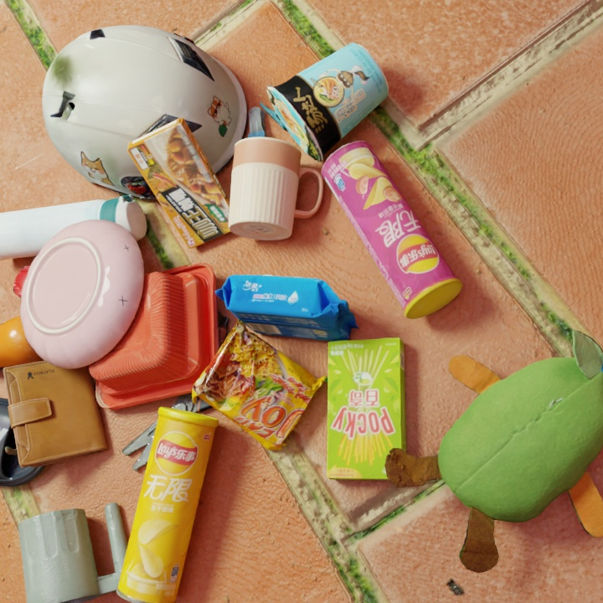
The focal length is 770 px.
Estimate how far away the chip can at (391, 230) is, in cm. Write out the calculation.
Edge pixels: (335, 150), (441, 308)
Real size parallel to the image plane ≈ 21.9 cm
Size in pixels = √((441 − 335)² + (308 − 150)²) = 190 px
Depth = focal length × real size ÷ size in pixels = 770 × 21.9 ÷ 190 = 88.8 cm
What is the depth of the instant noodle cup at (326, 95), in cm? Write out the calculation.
Edge pixels: (287, 132), (370, 54)
Real size parallel to the image plane ≈ 13.9 cm
Size in pixels = √((370 − 287)² + (132 − 54)²) = 114 px
Depth = focal length × real size ÷ size in pixels = 770 × 13.9 ÷ 114 = 93.9 cm
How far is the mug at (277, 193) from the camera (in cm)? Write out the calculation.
Edge pixels: (276, 138), (276, 240)
Real size parallel to the image plane ≈ 12.6 cm
Size in pixels = 240 − 138 = 102 px
Depth = focal length × real size ÷ size in pixels = 770 × 12.6 ÷ 102 = 95.1 cm
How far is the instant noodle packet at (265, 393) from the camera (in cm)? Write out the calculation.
Edge pixels: (215, 357), (301, 417)
Real size parallel to the image plane ≈ 12.0 cm
Size in pixels = √((301 − 215)² + (417 − 357)²) = 105 px
Depth = focal length × real size ÷ size in pixels = 770 × 12.0 ÷ 105 = 88.0 cm
